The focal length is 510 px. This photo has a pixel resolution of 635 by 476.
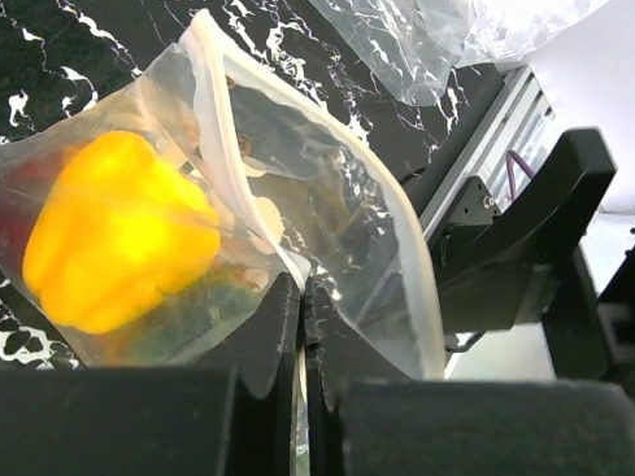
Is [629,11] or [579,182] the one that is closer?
[579,182]

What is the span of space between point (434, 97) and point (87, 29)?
14.29 inches

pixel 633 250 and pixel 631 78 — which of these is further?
pixel 631 78

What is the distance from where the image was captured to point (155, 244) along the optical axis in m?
0.20

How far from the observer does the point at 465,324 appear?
0.22 m

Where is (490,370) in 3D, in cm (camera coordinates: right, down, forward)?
(20.2, 15.5, 59.9)

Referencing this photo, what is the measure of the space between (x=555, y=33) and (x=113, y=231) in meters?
0.53

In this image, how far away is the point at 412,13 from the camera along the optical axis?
52.6 cm

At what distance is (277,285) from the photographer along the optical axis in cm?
12.7

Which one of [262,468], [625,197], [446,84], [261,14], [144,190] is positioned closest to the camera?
[262,468]

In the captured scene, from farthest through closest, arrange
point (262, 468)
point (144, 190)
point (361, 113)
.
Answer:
point (361, 113) > point (144, 190) > point (262, 468)

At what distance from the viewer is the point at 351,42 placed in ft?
1.62

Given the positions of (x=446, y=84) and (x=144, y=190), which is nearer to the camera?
(x=144, y=190)

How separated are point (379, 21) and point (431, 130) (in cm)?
13.1

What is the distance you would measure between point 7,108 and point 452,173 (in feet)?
1.47

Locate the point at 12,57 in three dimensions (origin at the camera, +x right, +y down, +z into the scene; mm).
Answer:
(-197, -116, 316)

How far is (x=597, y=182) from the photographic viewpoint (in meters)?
0.15

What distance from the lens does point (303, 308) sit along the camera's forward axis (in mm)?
113

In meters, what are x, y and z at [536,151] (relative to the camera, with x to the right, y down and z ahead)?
(0.300, -0.119, 0.690)

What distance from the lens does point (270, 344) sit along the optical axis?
0.09 metres

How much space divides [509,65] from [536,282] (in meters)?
0.59

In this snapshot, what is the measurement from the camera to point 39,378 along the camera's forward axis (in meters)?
0.03

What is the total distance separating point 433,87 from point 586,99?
0.28 m
